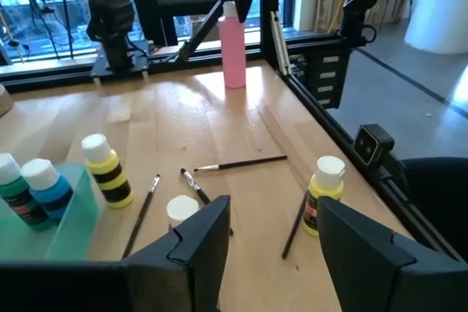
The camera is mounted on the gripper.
Q1. how far in front of the tool tip is the green tray seen at [3, 239], along the approach
Measure in centimeters.
A1. 18.0 centimetres

Q2. Can you confirm the green tray seen at [3, 239] lies to the right of the end effector? Return a boolean.
A2. False

Q3. Gripper-frame vertical error to the green tray seen at [3, 239]? Measure in centimeters.
A3. Down: 14.8 centimetres

